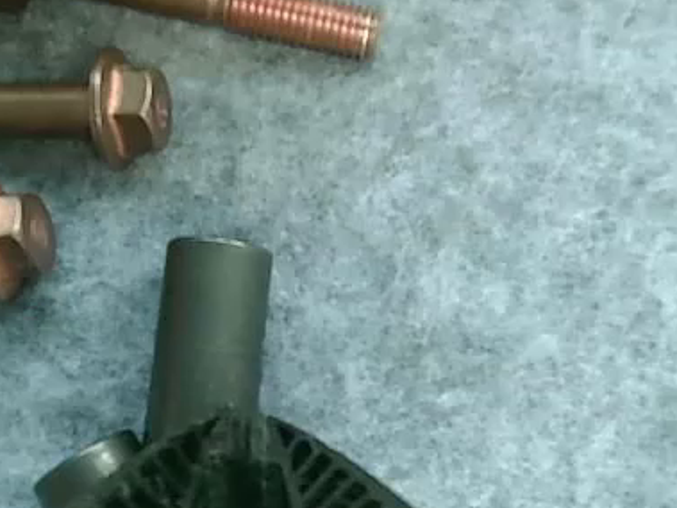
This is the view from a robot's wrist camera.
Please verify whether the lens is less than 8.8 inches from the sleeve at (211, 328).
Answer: Yes.
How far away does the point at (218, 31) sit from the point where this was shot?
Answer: 5.9 inches.
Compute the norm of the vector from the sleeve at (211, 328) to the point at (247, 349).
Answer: 0.3 inches.
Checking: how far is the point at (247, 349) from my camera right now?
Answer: 5.0 inches.
